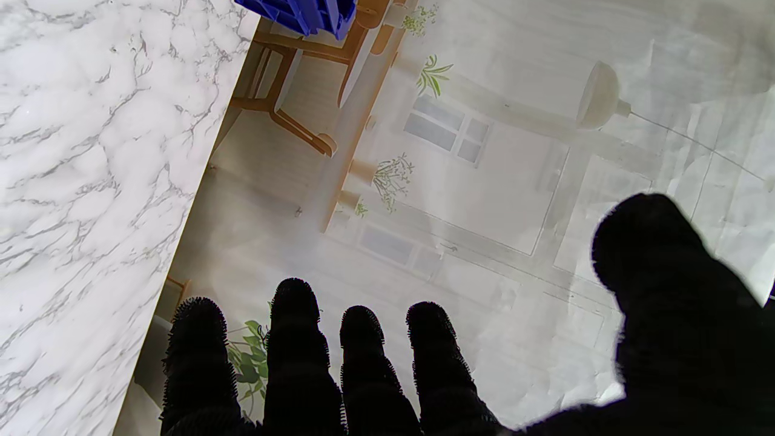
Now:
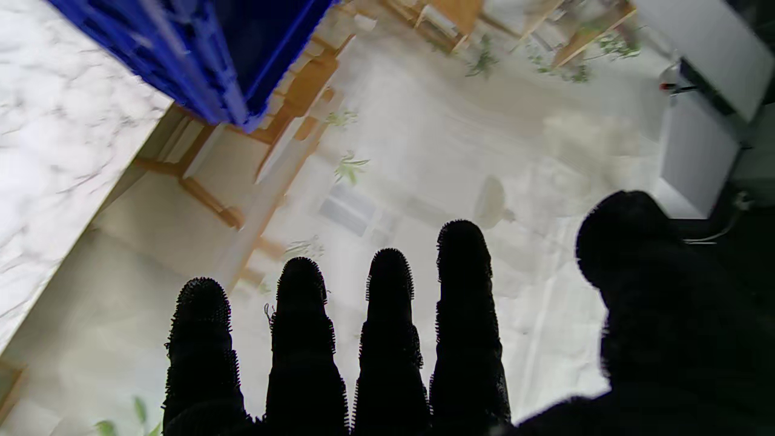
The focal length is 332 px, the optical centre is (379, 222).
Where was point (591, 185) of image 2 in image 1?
[740, 56]
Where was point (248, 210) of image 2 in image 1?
[336, 135]
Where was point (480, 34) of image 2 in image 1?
out of view
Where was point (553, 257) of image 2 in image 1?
[680, 153]
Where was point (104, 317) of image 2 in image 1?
[235, 241]
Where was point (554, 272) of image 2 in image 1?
[680, 171]
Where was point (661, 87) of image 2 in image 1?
out of view
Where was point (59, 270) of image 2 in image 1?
[194, 204]
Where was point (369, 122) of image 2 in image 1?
[449, 19]
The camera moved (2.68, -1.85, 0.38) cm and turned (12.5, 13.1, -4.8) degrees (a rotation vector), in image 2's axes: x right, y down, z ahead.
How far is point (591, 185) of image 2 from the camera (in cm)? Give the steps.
In image 1: (740, 56)
Lens distortion: too large to triangulate
Depth by eye ≈ 82.7 cm
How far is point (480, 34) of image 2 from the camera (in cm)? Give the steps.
In image 1: out of view, so can't triangulate
Depth by eye ≈ 91.3 cm
